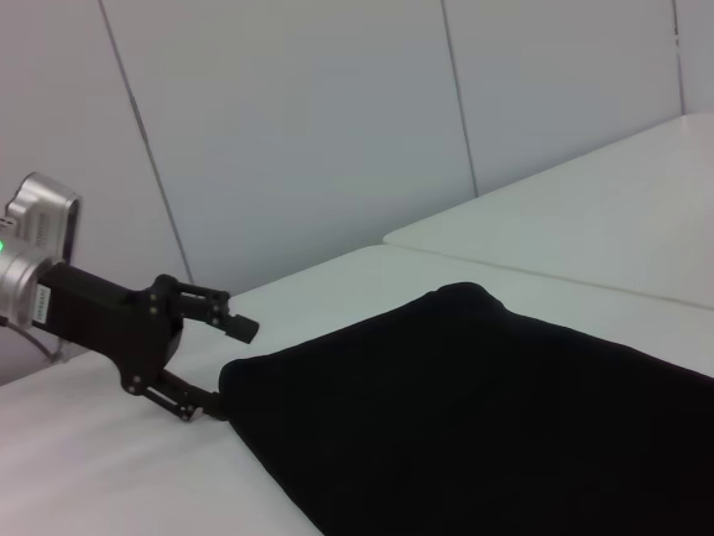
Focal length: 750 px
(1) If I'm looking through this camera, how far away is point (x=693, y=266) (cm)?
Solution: 59.6 cm
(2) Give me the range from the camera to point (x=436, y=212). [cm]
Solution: 100.1 cm
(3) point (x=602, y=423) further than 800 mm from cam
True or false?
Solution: false
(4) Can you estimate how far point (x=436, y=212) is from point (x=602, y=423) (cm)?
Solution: 60.8 cm
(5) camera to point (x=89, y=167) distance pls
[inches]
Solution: 31.8 in
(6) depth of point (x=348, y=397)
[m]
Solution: 0.512 m
